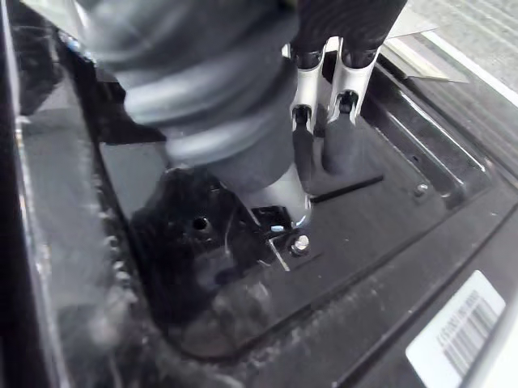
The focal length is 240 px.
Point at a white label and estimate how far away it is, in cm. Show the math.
Position in the image: (457, 335)
Endpoints: (436, 314), (479, 352)
Size in the image = √((479 − 436)² + (352 − 314)²) = 57 px
True size ≈ 1.9 cm
Distance = focal length × true size / size in the image = 240 × 1.9 / 57 = 8.0 cm
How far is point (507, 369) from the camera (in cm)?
8.1
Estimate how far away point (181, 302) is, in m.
0.079
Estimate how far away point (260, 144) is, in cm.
5.8
